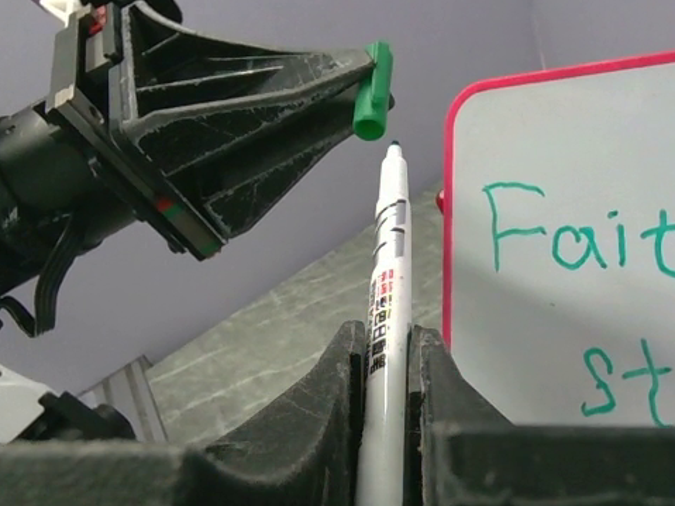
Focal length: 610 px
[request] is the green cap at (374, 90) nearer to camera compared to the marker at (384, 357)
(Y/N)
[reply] N
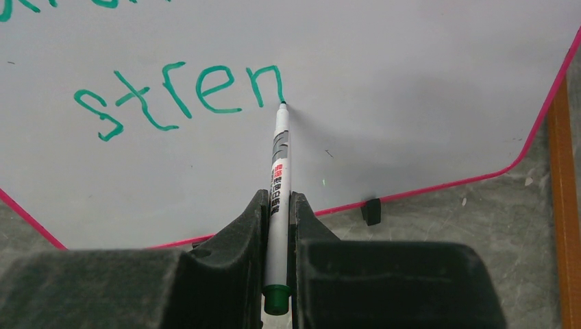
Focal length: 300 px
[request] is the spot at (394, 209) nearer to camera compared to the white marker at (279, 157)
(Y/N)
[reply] N
